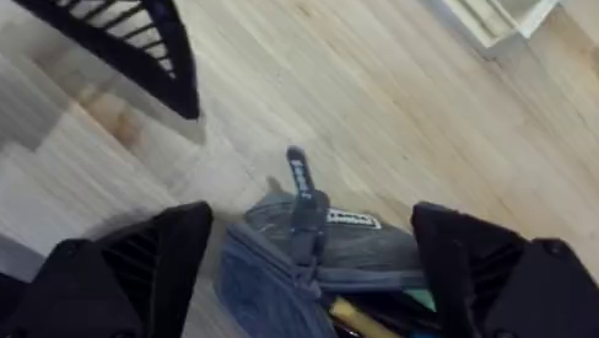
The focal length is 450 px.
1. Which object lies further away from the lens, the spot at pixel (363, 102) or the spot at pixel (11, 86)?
the spot at pixel (363, 102)
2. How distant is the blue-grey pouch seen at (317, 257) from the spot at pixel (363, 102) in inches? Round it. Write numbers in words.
six inches
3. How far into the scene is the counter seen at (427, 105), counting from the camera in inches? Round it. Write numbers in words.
thirteen inches
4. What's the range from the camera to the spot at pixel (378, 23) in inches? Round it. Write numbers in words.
twelve inches
